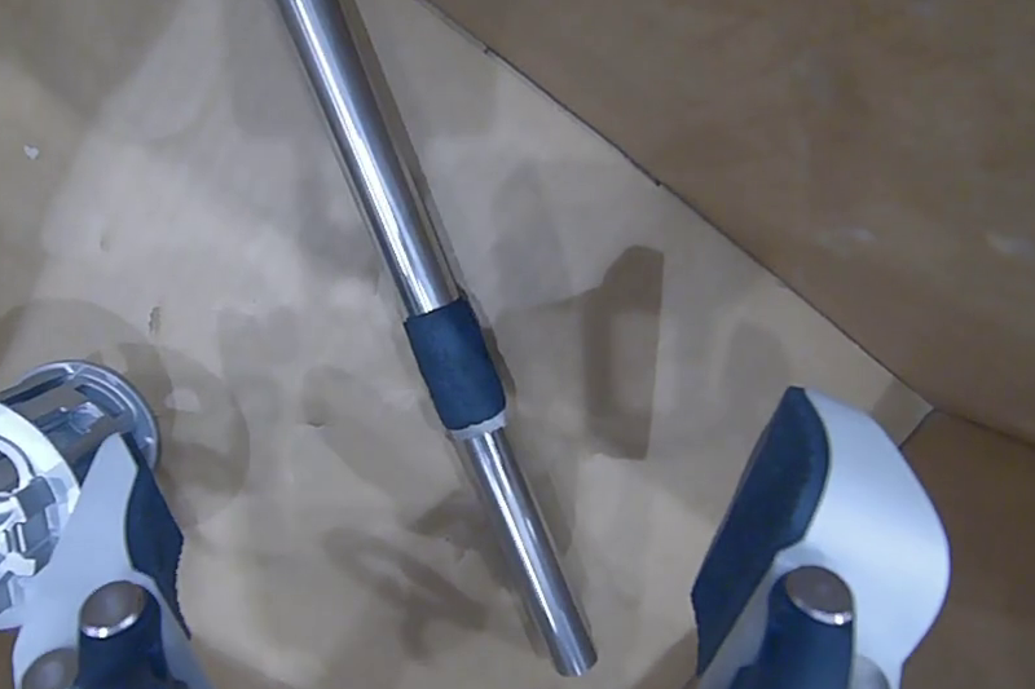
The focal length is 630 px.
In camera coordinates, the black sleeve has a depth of 6.5in.
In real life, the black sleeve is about 1.4in long.
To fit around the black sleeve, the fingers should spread 0.7in.
